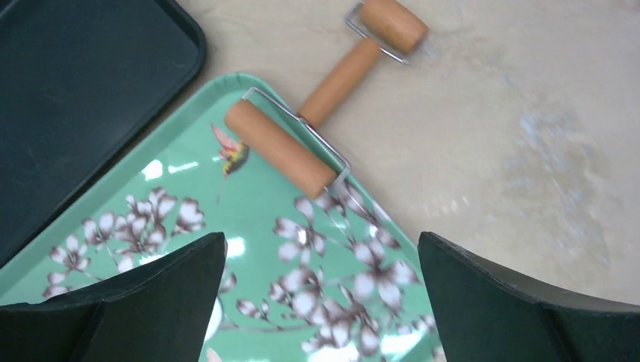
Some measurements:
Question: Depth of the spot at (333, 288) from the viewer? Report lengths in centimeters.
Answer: 28.6 centimeters

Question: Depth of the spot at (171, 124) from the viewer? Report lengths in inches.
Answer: 12.0 inches

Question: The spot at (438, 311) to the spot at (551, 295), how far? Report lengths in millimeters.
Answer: 52 millimeters

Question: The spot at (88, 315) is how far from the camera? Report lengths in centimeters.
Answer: 6.2 centimeters

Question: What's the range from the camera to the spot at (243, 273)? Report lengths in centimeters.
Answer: 29.5 centimeters

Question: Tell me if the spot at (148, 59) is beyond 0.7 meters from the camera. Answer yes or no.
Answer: no

